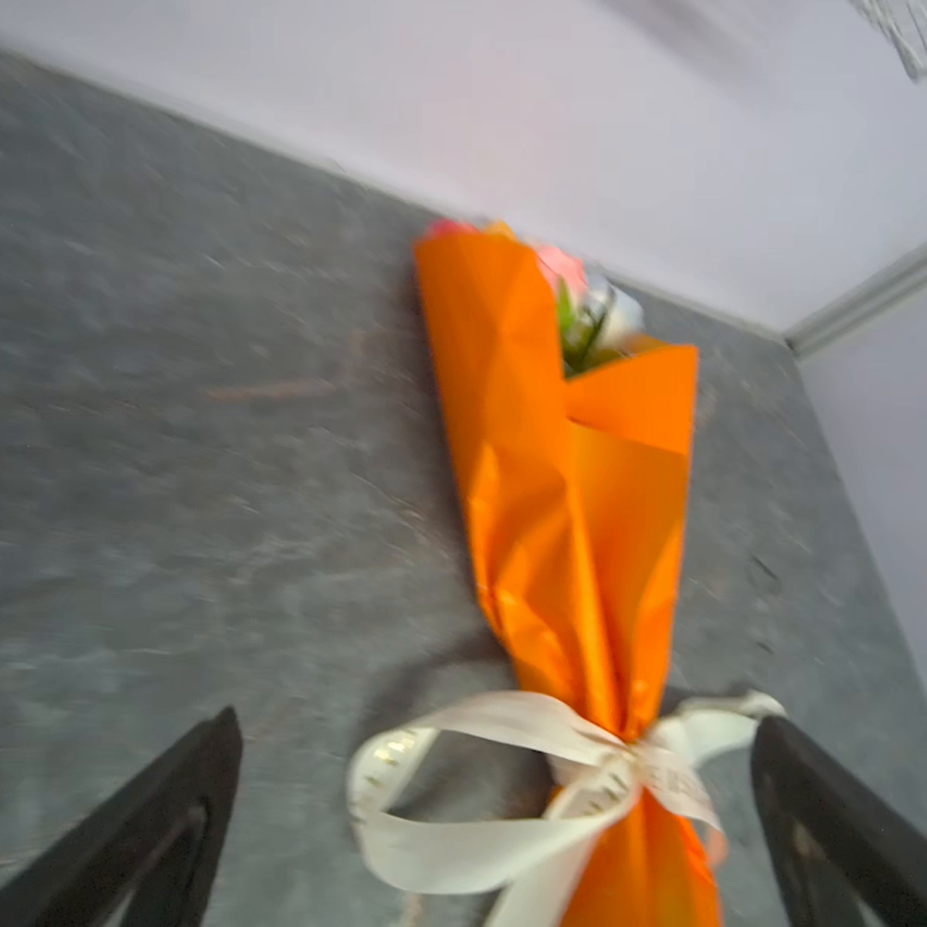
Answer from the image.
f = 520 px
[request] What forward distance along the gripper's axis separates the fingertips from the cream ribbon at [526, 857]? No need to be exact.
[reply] Still 7 centimeters.
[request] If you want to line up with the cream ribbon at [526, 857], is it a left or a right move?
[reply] Right!
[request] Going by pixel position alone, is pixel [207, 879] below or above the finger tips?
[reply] Pixel [207, 879] appears below the finger tips in the photo.
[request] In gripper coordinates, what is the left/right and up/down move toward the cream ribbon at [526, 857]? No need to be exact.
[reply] Move 2 centimeters to the right and 16 centimeters down.
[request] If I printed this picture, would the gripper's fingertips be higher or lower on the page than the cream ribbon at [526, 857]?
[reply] The gripper's fingertips are higher in the picture.
